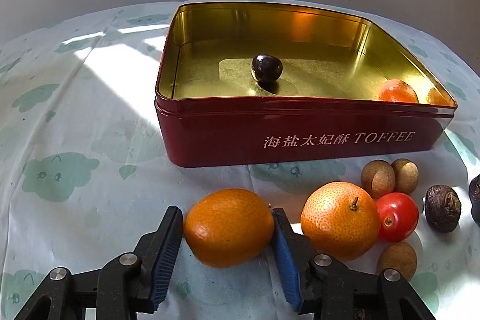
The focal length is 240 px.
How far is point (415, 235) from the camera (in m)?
0.115
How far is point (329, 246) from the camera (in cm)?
9.8
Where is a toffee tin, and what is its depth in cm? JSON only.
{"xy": [302, 136], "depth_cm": 13.5}
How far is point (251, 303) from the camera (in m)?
0.099
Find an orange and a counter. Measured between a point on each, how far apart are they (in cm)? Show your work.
Orange: at (229, 227), depth ~ 9.3 cm
Counter: at (46, 199), depth ~ 12.8 cm
Gap in the image plane ~ 12.2 cm
Depth gap = 12.8 - 9.3 = 3.5 cm
Distance = sqrt(gap in the image plane**2 + depth gap**2) = sqrt(12.2**2 + 3.5**2) = 12.7 cm
